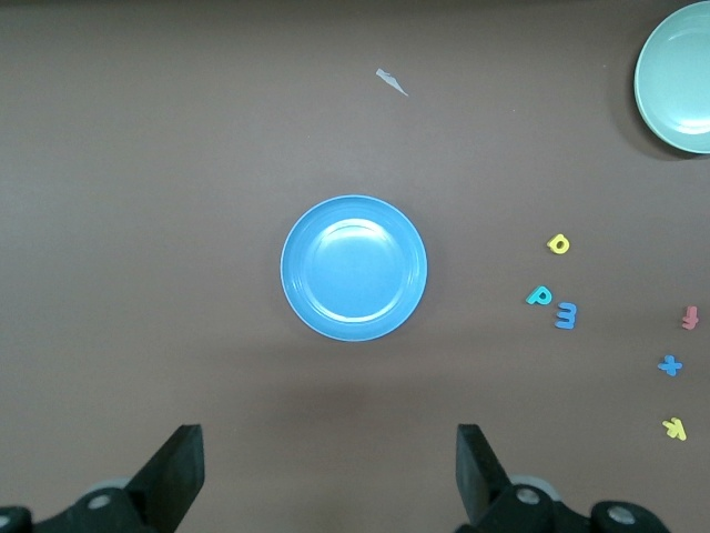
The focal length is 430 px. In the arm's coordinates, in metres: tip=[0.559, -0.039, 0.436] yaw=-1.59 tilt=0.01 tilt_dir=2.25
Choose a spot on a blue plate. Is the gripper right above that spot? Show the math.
Blue plate: pixel (353, 258)
Going straight down, the gripper lands at: (353, 286)
Offset right in the image: about 0.000 m
Offset up in the image: about 0.040 m
Image right, in the arm's axes = (cos(yaw), sin(yaw)) = (cos(-1.59), sin(-1.59)) = (-0.019, -1.000)
Image up, in the arm's axes = (-sin(yaw), cos(yaw)) = (1.000, -0.019)
Move = offset right * image right + offset up * image up = 0.000 * (-0.019, -1.000) + 0.040 * (1.000, -0.019) = (0.040, -0.001) m
Goal = tip + move = (0.559, -0.039) + (0.040, -0.001) = (0.599, -0.040) m
Distance to move = sqrt(0.040^2 + (-0.001)^2) = 0.040 m
Lined up (within 0.02 m)? 0.040 >= 0.02, so no
